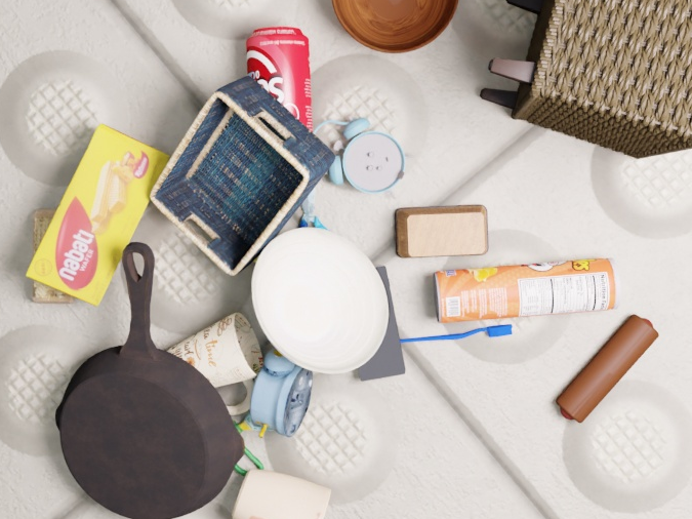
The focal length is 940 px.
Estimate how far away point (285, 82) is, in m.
1.074
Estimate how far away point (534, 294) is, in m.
1.089
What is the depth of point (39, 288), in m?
1.128
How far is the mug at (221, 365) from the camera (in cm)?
113.9
